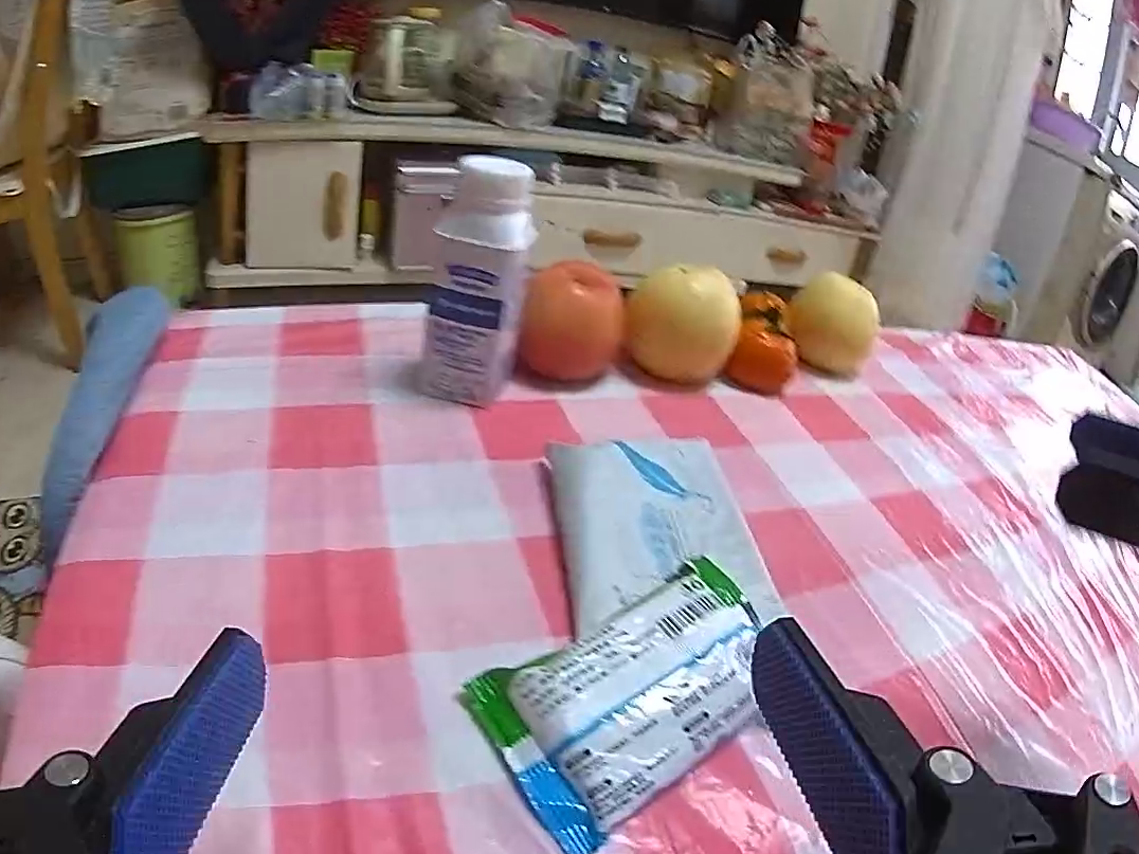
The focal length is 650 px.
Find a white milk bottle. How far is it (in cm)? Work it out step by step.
Pixel: (477, 283)
Edge pixels: (437, 274), (525, 289)
Span in the image = √((525 − 437)² + (289 − 274)²) = 89 px
Real span ≈ 4.7 cm
Distance = focal length × real span ÷ span in the image = 650 × 4.7 ÷ 89 = 34.3 cm
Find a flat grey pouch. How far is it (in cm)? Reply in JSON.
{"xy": [637, 524], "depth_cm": 28.6}
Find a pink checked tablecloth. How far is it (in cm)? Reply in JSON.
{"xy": [325, 505], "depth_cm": 29.0}
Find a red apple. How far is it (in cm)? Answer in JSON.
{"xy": [574, 320], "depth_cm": 37.8}
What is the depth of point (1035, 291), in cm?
176.0
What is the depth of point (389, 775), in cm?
19.1
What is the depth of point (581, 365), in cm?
39.2
